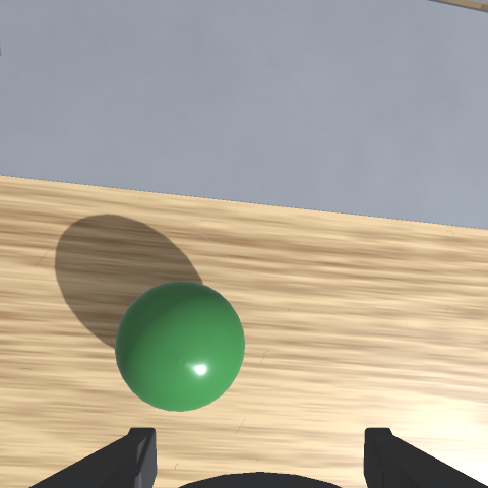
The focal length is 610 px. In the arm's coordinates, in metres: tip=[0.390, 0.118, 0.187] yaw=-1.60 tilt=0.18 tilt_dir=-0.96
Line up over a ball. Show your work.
Ball: at (179, 346)
Spot straight below the gripper: (224, 345)
Error right in the image: about -0.018 m
Error up in the image: about 0.001 m
Image right, in the arm's axes = (cos(yaw), sin(yaw)) = (cos(-1.60), sin(-1.60)) = (-0.029, -1.000)
Image up, in the arm's axes = (-sin(yaw), cos(yaw)) = (1.000, -0.029)
Move = error right * image right + error up * image up = -0.018 * (-0.029, -1.000) + 0.001 * (1.000, -0.029) = (0.002, 0.018) m
New position = tip + move = (0.390, 0.118) + (0.002, 0.018) = (0.392, 0.136) m
Distance to move = sqrt(0.002^2 + 0.018^2) = 0.018 m
Lined up before moving (within 0.02 m)? 0.018 < 0.02, so yes
